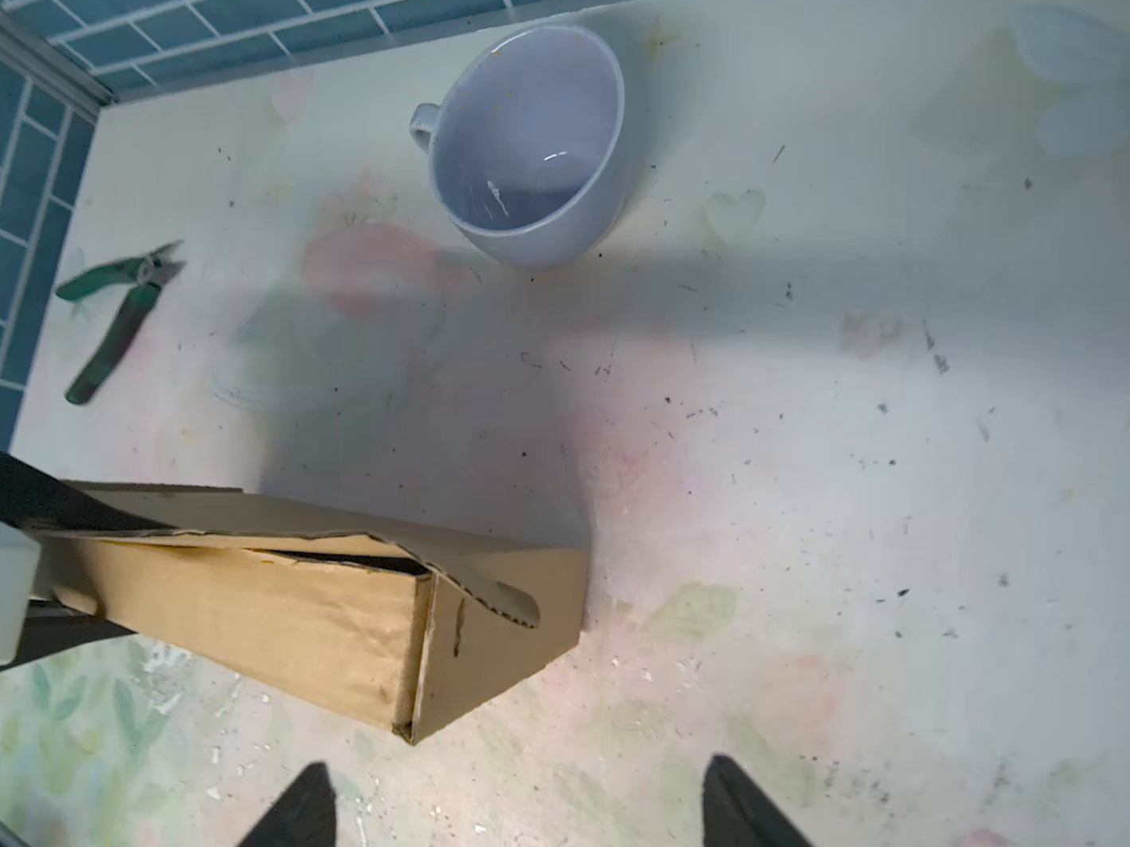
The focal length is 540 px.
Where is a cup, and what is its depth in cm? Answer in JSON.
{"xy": [521, 136], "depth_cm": 35.4}
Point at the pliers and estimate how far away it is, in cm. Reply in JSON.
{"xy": [148, 269], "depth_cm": 53.5}
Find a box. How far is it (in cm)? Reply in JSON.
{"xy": [388, 619], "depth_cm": 16.0}
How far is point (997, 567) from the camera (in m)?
0.257
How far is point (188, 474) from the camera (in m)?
0.482
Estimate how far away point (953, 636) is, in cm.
25.9
